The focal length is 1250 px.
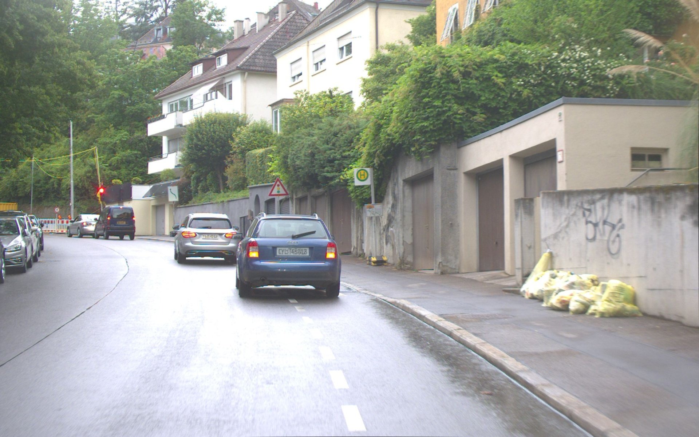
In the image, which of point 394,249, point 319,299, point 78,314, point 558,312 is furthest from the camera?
point 394,249

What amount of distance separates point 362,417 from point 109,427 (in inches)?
69.7

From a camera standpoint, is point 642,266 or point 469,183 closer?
point 642,266

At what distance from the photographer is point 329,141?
38.7 metres

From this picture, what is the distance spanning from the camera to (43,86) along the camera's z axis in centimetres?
3542

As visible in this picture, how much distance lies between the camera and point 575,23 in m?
28.0

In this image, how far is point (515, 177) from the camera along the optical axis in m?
24.5

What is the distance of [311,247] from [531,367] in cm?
957

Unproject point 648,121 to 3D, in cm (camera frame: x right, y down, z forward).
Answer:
(519, -158, 2147)

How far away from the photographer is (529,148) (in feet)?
77.6

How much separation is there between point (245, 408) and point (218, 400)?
48 centimetres

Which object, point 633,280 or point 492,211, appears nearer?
point 633,280

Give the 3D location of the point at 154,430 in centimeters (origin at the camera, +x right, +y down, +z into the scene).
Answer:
(-129, 144, 835)

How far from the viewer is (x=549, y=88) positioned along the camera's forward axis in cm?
2769

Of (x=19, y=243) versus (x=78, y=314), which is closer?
(x=78, y=314)

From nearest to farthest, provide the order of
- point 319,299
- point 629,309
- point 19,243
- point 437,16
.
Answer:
point 629,309 < point 319,299 < point 19,243 < point 437,16

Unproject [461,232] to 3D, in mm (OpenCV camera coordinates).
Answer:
(2554, 400, 27851)

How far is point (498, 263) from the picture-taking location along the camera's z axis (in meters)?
26.8

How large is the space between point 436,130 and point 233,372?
17345mm

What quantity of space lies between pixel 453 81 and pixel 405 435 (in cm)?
1996

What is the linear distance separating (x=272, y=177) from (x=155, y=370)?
161 ft

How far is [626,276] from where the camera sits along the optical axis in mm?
15902

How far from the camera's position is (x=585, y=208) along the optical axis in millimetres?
17816
